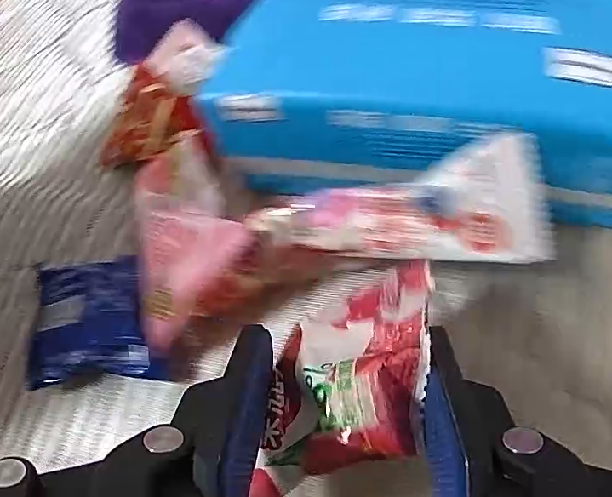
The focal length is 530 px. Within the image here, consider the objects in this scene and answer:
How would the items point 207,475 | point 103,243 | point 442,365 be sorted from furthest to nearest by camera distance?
point 103,243, point 442,365, point 207,475

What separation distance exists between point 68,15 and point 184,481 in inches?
15.83

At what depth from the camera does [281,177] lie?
0.660ft

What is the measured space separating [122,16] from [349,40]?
17.6 cm

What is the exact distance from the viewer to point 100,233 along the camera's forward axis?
22.3 cm

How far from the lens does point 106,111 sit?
0.903 feet

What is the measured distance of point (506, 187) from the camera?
14.6 cm

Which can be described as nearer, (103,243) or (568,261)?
(568,261)

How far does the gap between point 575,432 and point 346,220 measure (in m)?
0.100

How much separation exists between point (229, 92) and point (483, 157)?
8.6 cm

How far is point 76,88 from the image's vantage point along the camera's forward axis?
29.8 centimetres

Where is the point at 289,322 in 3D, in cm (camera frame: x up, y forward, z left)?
(-2.6, 18.2, 0.6)

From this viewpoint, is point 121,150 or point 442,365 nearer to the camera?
point 442,365

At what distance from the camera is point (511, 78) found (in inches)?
5.66

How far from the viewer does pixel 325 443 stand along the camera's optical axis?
103 millimetres

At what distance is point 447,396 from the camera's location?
9.1cm

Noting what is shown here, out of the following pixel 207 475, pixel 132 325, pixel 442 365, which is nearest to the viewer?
pixel 207 475

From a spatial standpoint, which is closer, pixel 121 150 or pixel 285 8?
pixel 285 8

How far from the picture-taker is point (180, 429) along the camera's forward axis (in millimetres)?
84

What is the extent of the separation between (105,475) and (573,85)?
0.154 m

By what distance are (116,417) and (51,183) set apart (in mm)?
138

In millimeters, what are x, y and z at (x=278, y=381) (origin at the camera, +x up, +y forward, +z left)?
(-29, 112, 6)

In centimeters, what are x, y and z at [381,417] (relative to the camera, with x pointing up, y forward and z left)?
(-3.4, 10.0, -1.5)
